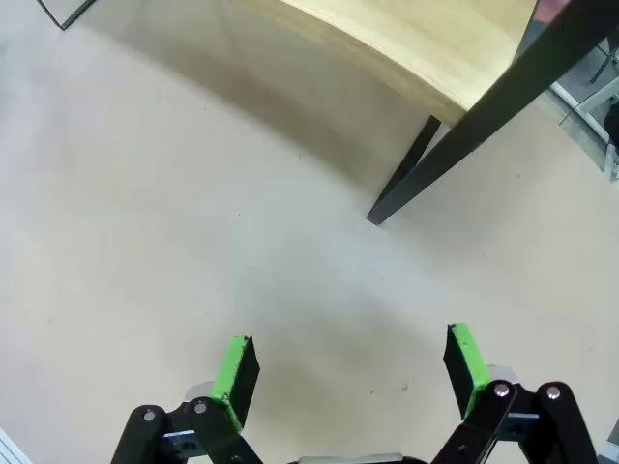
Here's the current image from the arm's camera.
How far back from the lens is the spot at (75, 419)? Use a full sentence. By my estimate, the spot at (75, 419) is 0.225 m from the camera.
How far back from the lens is the spot at (502, 239)? Use a full sentence. By my estimate, the spot at (502, 239) is 0.253 m from the camera.
How far back from the lens is the spot at (413, 348)? Use a full sentence. By my estimate, the spot at (413, 348) is 0.241 m from the camera.
How far back from the lens is the spot at (274, 104)? Use a full sentence. By my estimate, the spot at (274, 104) is 0.263 m from the camera.
How far back from the lens is the spot at (87, 184)? Use a full sentence. By my estimate, the spot at (87, 184) is 0.252 m from the camera.
How far back from the lens is the spot at (362, 122)? Use a full sentence. By my estimate, the spot at (362, 122) is 0.262 m from the camera.
